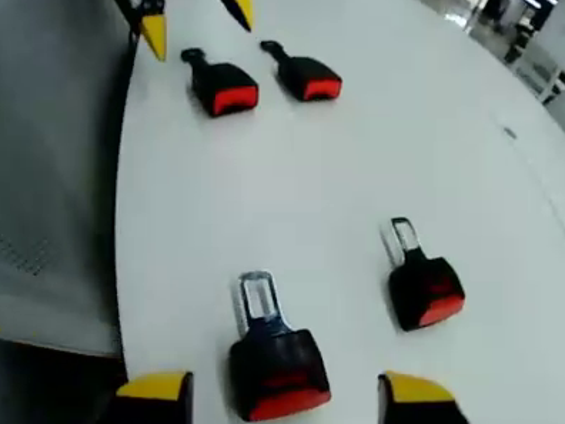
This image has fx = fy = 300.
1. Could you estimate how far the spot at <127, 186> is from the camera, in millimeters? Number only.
214
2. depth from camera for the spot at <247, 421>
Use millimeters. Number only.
132
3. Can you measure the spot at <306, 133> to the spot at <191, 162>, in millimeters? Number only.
112
